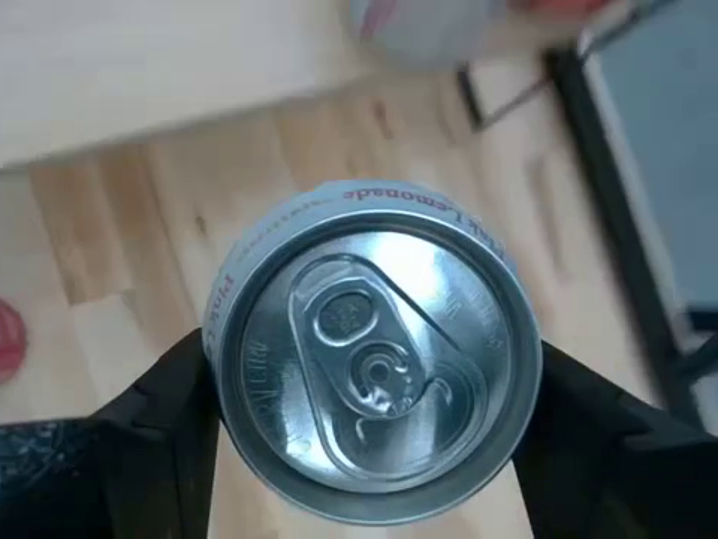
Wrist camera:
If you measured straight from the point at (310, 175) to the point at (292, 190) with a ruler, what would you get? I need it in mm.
17 mm

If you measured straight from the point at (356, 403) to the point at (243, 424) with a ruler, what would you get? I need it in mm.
21 mm

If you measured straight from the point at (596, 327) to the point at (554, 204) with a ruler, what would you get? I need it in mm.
101 mm

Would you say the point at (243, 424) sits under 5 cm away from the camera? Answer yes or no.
no

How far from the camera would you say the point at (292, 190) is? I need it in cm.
35.3 cm

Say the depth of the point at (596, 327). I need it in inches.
15.5 in

